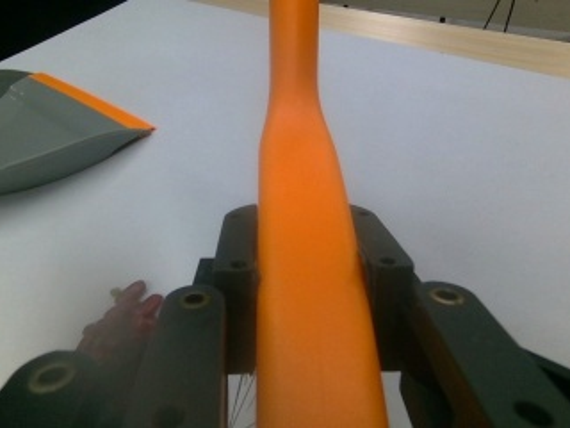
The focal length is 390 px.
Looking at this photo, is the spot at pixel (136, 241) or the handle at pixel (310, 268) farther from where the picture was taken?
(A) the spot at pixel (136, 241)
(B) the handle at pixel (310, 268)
A
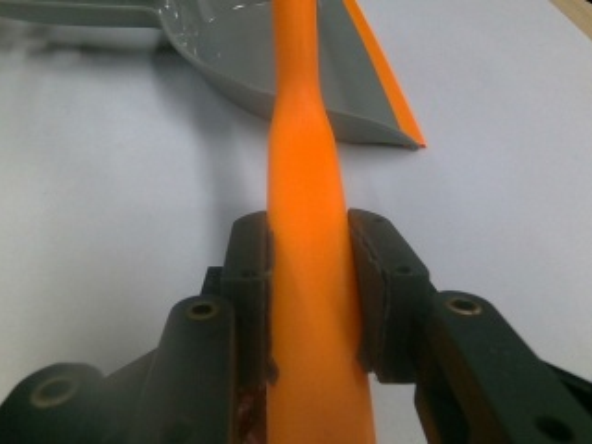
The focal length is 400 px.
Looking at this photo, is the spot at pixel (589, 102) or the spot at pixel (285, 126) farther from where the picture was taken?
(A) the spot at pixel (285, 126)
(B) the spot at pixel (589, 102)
B
